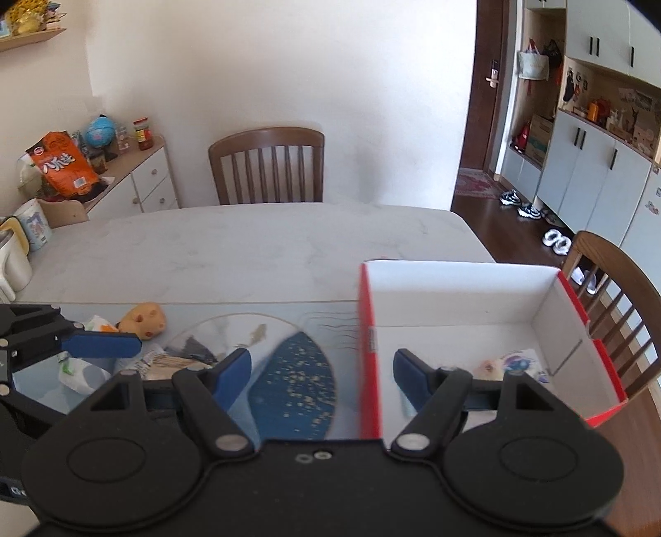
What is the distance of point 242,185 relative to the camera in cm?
120.0

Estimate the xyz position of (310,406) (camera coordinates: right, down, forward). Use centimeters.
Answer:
(-1.5, 13.7, 32.4)

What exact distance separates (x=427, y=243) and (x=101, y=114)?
4.639 feet

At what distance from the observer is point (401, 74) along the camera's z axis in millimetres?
953

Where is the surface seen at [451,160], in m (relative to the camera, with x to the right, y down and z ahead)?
(0.560, -0.534, 1.191)

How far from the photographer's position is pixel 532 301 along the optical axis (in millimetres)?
364

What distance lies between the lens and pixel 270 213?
629mm

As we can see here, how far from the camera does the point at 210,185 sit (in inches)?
49.56

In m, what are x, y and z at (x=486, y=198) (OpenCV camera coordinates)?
(1.418, -0.736, 2.346)

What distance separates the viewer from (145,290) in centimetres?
46.3

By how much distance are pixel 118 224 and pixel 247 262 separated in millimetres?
417

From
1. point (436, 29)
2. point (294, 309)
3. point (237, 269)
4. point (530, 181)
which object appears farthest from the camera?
point (530, 181)

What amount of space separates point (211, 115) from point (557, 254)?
7.655ft

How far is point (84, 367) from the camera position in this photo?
0.300 meters

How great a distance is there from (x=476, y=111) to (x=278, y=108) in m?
2.315

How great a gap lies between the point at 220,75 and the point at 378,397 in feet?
4.010

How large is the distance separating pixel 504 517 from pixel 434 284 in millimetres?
338

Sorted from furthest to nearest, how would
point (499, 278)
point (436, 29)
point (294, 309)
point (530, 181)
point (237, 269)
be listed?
point (530, 181), point (436, 29), point (237, 269), point (294, 309), point (499, 278)

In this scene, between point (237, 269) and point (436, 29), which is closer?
point (237, 269)

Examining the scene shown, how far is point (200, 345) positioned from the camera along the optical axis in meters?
0.358

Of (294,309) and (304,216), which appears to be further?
(304,216)

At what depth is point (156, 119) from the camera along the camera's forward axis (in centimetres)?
102.7

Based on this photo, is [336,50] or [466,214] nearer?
[336,50]
